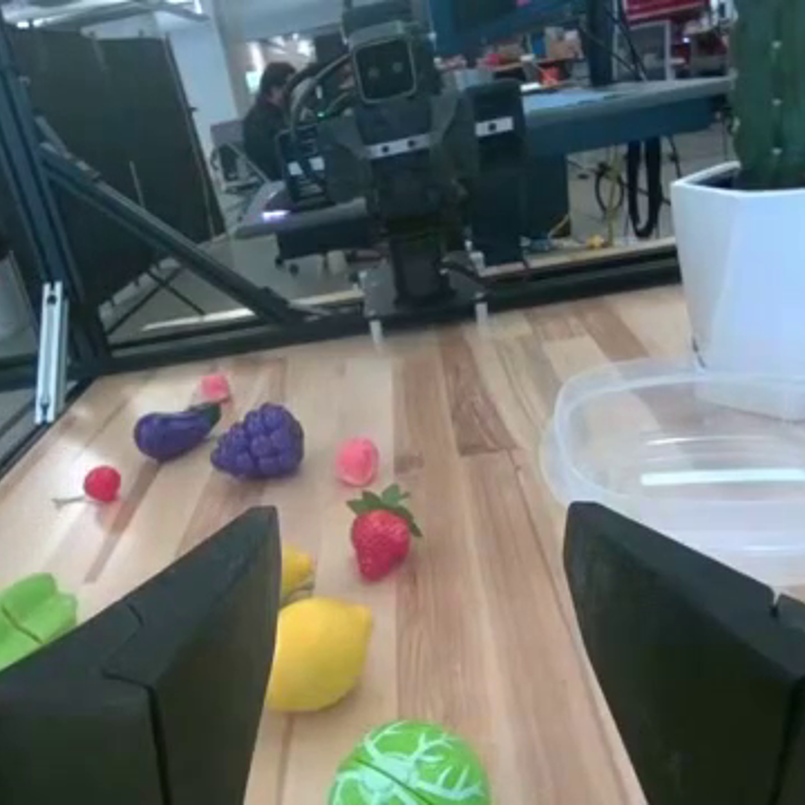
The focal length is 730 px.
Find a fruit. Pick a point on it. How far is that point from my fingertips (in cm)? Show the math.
Where the fingertips would meet: at (426, 531), depth ≈ 10.9 cm
Fruit: at (325, 627), depth ≈ 30.0 cm
Ahead = object depth - fingertip depth = 30.0 - 10.9 = 19.1 cm
Right of the fingertips ≈ -2.3 cm
Down from the fingertips ≈ 7.2 cm
Distance = sqrt(ahead^2 + right^2 + down^2) = sqrt(19.1^2 + (-2.3)^2 + 7.2^2) = 20.5 cm
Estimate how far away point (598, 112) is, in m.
1.08
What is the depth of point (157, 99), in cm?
474.5
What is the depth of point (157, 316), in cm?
90.2
